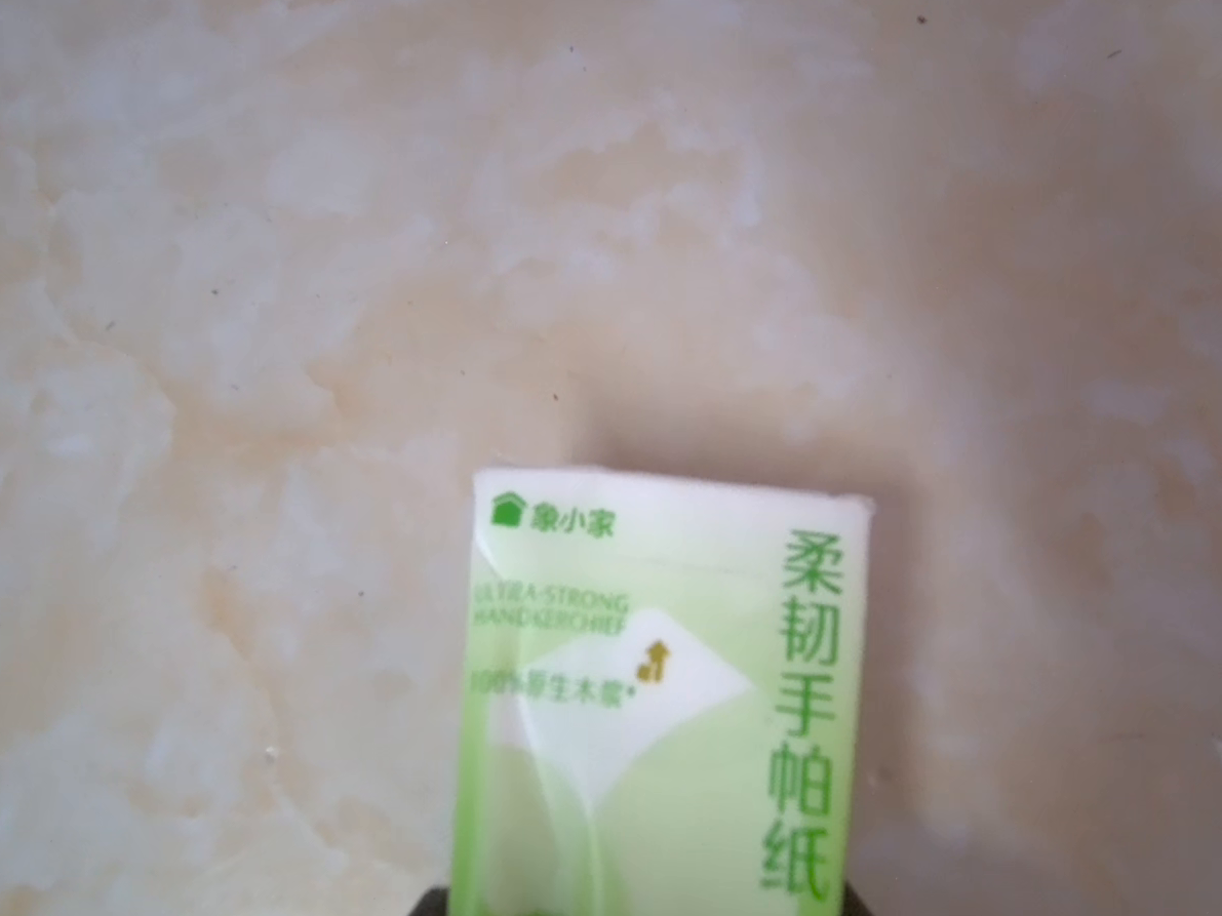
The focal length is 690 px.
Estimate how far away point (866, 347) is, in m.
0.124
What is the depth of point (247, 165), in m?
0.142
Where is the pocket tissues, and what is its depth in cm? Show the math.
Pixel: (660, 750)
Opposite edges: (456, 802), (848, 834)
Span in pixels = sqrt((848 - 456)^2 + (834 - 802)^2) = 393 px
Real span ≈ 4.3 cm
Distance from the camera = focal length * real span / span in pixels = 690 * 4.3 / 393 = 7.5 cm
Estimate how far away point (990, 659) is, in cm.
11.0
